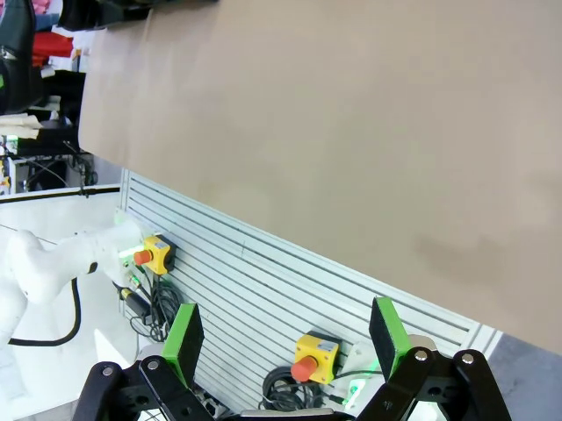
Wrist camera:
Between the spot at pixel (363, 113) and the spot at pixel (80, 78), the object deeper in the scene is the spot at pixel (80, 78).
From the viewpoint of this photo, the spot at pixel (144, 253) is seventy-six centimetres away.
When the spot at pixel (348, 216) and the spot at pixel (152, 170) are compared by camera distance, the farther is the spot at pixel (152, 170).
The real-world distance between the spot at pixel (363, 113) and the spot at pixel (178, 161) is approximately thirty-four centimetres.
A string stretched from the spot at pixel (348, 216) to the spot at pixel (152, 170) would measure forty-one centimetres.
The distance from the camera to the spot at pixel (178, 161) comes out to fifty-five centimetres.
